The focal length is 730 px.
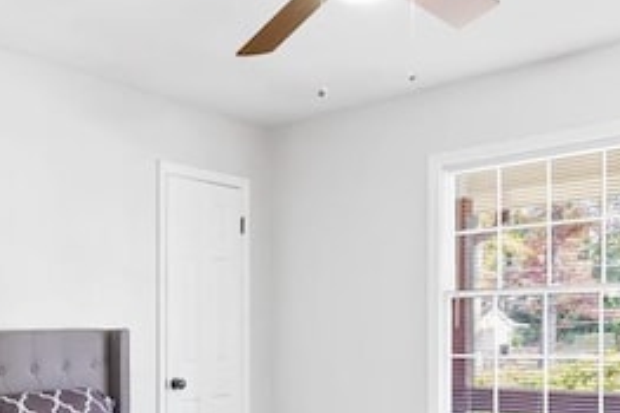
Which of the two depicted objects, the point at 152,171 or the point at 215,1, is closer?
the point at 215,1

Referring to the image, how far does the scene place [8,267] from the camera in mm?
3239

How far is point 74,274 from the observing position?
11.7 feet

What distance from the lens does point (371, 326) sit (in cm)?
435

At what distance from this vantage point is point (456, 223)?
422 cm

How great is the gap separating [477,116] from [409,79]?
42 cm

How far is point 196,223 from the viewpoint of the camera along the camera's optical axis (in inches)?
171

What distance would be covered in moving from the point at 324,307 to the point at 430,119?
128 cm

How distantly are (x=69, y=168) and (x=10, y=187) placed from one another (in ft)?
1.20

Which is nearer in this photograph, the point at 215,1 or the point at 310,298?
the point at 215,1

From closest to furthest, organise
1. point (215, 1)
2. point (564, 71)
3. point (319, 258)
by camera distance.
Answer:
point (215, 1) → point (564, 71) → point (319, 258)

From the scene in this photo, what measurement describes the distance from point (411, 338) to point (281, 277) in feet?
3.36

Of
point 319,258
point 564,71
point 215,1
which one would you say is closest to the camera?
point 215,1

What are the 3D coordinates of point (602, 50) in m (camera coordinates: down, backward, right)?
(-0.70, -3.79, 1.35)

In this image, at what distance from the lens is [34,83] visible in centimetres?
348

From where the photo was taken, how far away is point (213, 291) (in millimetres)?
4391

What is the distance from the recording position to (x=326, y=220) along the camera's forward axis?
4638 mm

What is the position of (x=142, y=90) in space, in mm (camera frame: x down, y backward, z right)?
(-625, -4065, -941)

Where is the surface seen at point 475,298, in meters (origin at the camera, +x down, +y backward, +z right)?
(0.52, -4.09, 0.88)

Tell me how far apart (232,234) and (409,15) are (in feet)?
6.06

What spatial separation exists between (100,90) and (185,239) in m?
0.97

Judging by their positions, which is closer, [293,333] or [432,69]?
[432,69]

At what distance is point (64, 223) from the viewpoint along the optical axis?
11.6 ft
